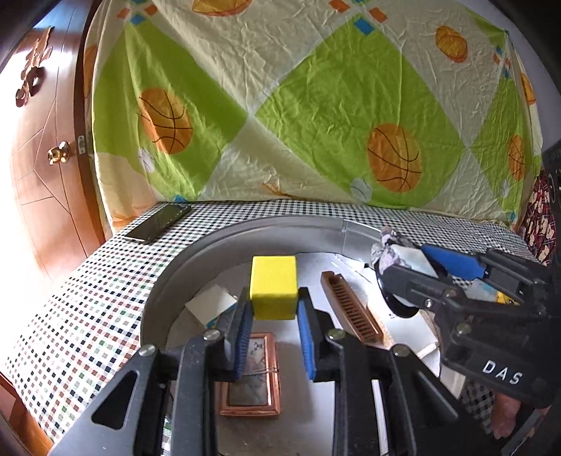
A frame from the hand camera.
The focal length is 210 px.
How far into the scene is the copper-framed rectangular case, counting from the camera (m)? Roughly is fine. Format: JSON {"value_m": 0.12}
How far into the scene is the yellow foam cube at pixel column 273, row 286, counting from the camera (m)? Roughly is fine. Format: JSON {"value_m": 0.11}
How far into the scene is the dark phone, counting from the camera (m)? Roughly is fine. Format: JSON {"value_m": 0.38}
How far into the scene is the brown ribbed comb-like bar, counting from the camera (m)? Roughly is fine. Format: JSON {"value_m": 0.20}
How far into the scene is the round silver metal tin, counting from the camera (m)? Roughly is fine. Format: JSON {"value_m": 0.26}
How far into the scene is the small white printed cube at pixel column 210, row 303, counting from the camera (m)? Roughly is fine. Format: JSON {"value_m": 0.18}
